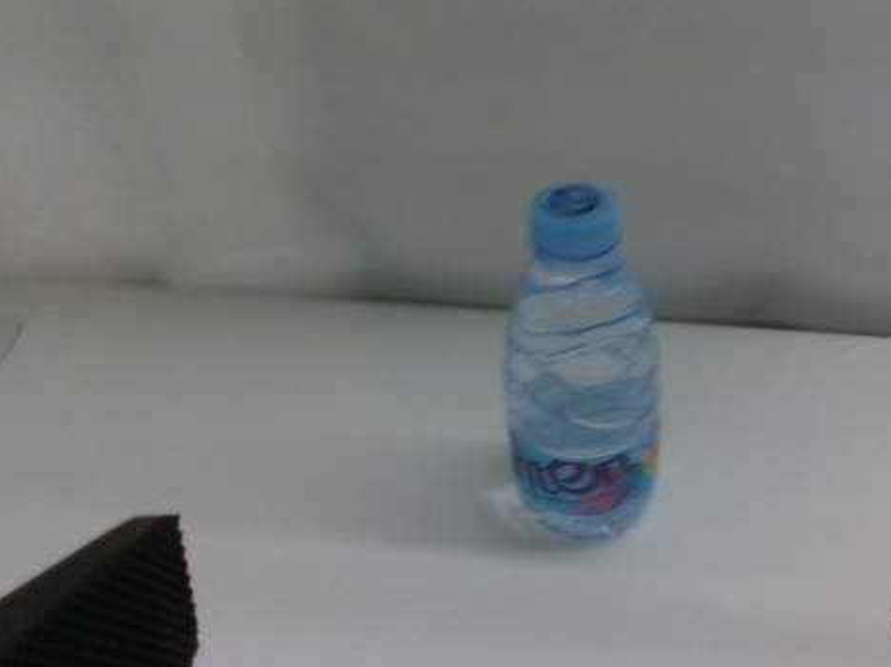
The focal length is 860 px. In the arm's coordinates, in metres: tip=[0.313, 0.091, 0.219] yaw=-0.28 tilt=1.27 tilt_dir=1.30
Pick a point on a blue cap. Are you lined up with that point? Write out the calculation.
Blue cap: at (577, 211)
Spot straight below the gripper: below the image
Offset right in the image ≈ 0.012 m
Offset up in the image ≈ 0.187 m
Image right, in the arm's axes = (cos(yaw), sin(yaw)) = (cos(-0.28), sin(-0.28)) = (0.961, -0.276)
Image up, in the arm's axes = (-sin(yaw), cos(yaw)) = (0.276, 0.961)
Move = offset right * image right + offset up * image up = 0.012 * (0.961, -0.276) + 0.187 * (0.276, 0.961) = (0.063, 0.176) m
Target = tip + move = (0.313, 0.091) + (0.063, 0.176) = (0.376, 0.267) m
Length of the move = sqrt(0.063^2 + 0.176^2) = 0.187 m
Lined up (within 0.02 m)? 0.187 >= 0.02, so no
